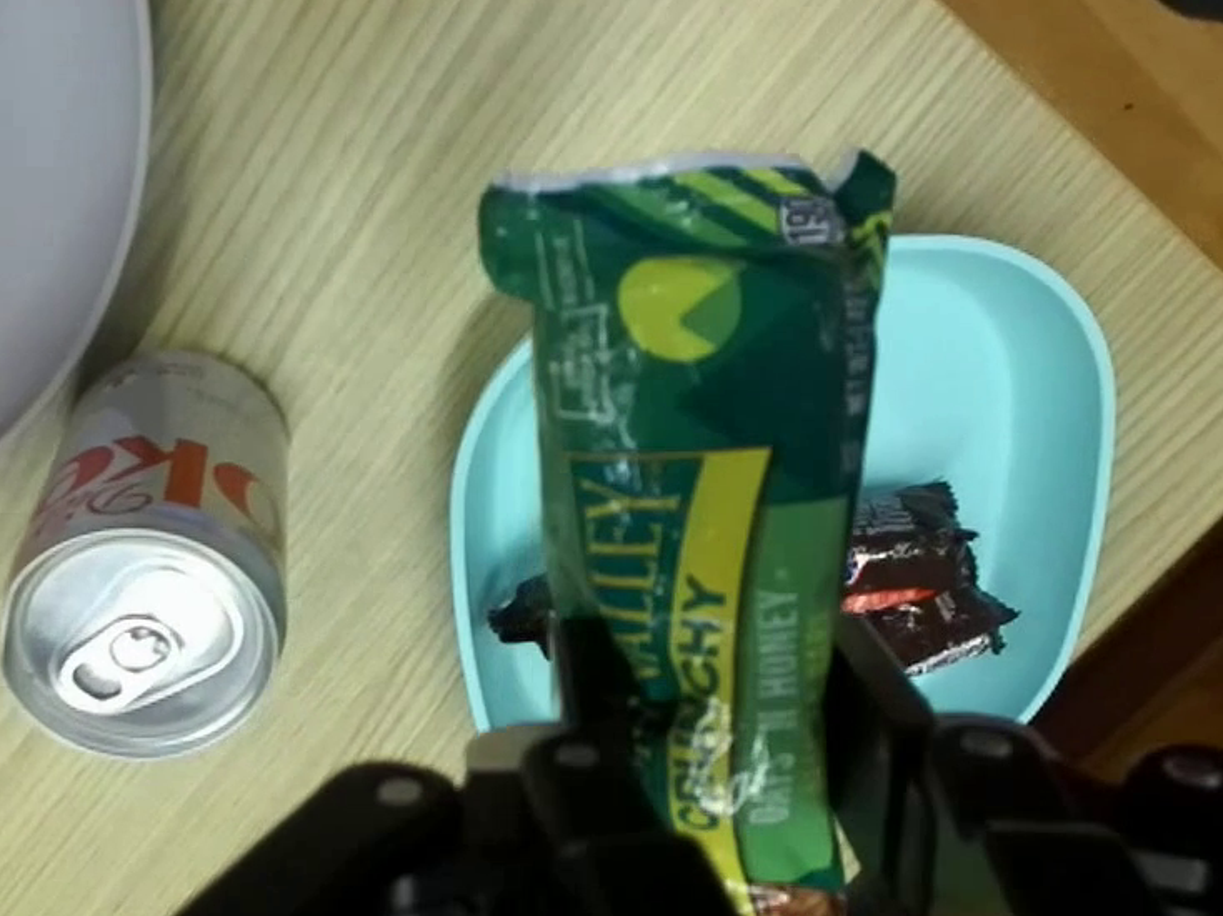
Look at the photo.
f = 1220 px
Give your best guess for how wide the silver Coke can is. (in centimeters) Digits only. 5.0
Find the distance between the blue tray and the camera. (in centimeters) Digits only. 35.5
